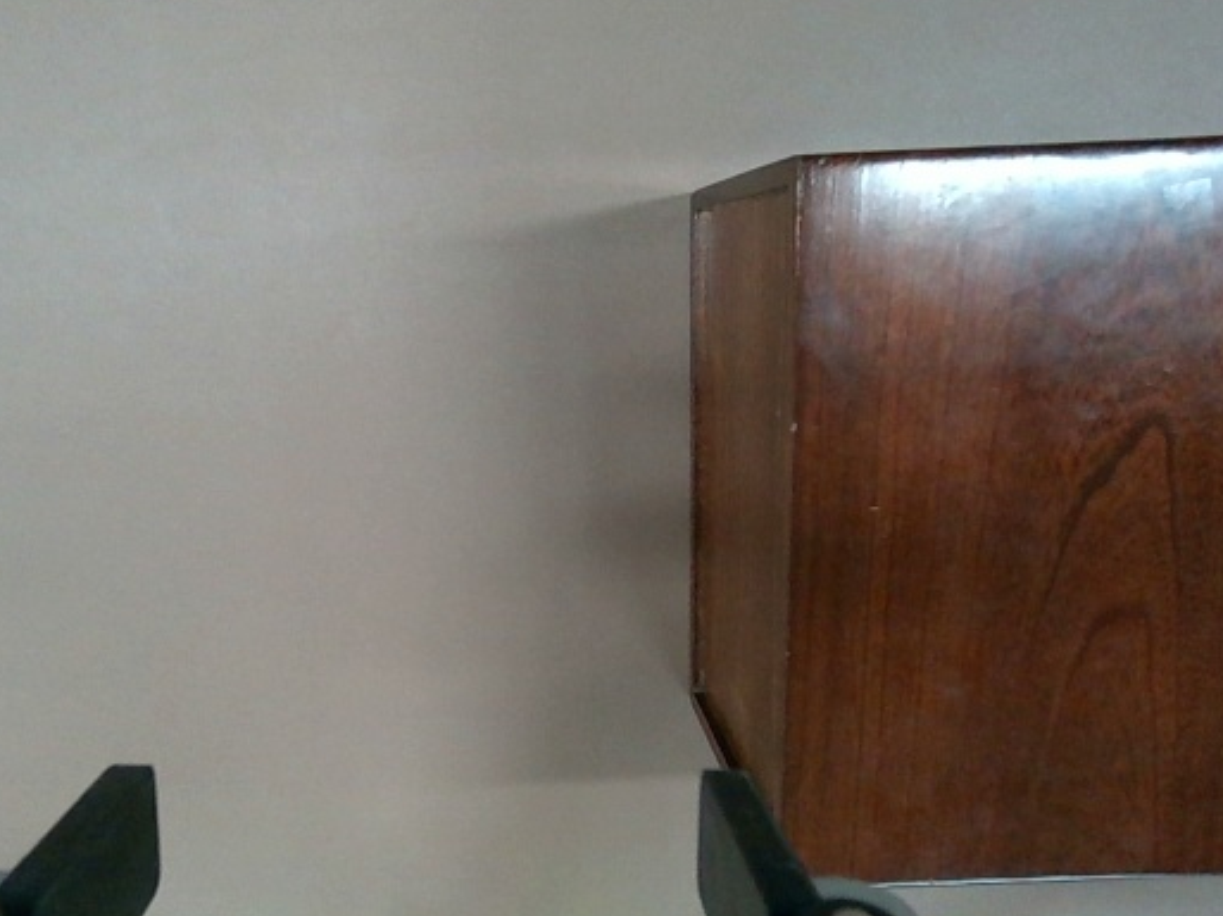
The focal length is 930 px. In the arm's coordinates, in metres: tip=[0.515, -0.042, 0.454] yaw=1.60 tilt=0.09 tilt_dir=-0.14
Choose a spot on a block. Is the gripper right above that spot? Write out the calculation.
Block: pixel (967, 353)
Spot straight below the gripper: (480, 439)
Error right in the image: about 0.214 m
Error up in the image: about 0.065 m
Image right, in the arm's axes = (cos(yaw), sin(yaw)) = (cos(1.60), sin(1.60)) = (-0.029, 1.000)
Image up, in the arm's axes = (-sin(yaw), cos(yaw)) = (-1.000, -0.029)
Move = error right * image right + error up * image up = 0.214 * (-0.029, 1.000) + 0.065 * (-1.000, -0.029) = (-0.071, 0.212) m
New position = tip + move = (0.515, -0.042) + (-0.071, 0.212) = (0.444, 0.170) m
Length of the move = sqrt((-0.071)^2 + 0.212^2) = 0.224 m
Lined up (within 0.02 m)? 0.224 >= 0.02, so no
